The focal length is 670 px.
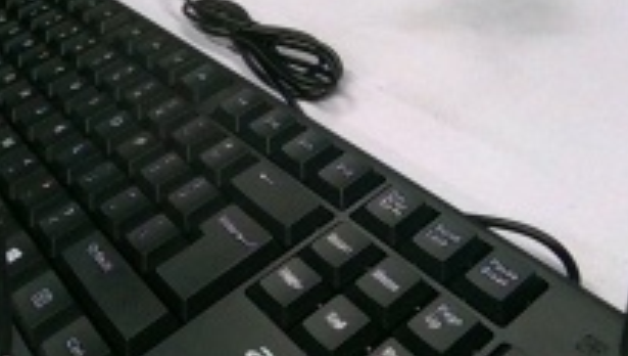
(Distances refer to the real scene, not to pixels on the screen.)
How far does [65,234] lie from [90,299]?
0.030 metres

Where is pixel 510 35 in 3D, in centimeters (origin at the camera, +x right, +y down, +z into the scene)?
(8.8, -6.5, 31.2)

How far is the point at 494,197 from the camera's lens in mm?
233

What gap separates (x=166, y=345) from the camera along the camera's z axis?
181 millimetres

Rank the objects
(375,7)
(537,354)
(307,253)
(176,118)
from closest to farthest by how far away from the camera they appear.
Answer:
(537,354)
(307,253)
(176,118)
(375,7)

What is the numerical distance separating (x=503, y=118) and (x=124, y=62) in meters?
0.161

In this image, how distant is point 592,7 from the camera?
32.2 cm

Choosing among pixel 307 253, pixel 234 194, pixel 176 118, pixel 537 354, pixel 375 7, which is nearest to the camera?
pixel 537 354

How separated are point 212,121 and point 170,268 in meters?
0.077

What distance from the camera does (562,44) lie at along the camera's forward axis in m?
0.301

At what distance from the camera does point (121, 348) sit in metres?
0.183

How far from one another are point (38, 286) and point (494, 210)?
0.149m

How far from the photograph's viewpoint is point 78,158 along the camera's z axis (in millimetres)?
240

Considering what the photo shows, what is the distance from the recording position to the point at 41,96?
10.86 inches

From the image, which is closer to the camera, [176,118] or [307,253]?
[307,253]

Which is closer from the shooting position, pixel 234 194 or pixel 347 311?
pixel 347 311

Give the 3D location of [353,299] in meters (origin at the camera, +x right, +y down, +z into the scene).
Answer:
(0.010, 0.033, 0.185)

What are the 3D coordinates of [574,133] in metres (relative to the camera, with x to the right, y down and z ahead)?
(0.095, -0.016, 0.255)

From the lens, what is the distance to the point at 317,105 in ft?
0.935

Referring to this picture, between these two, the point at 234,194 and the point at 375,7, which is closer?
the point at 234,194

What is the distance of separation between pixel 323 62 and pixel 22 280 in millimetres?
159

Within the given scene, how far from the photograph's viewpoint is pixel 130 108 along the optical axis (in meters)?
0.265

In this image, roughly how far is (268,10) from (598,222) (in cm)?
20.5
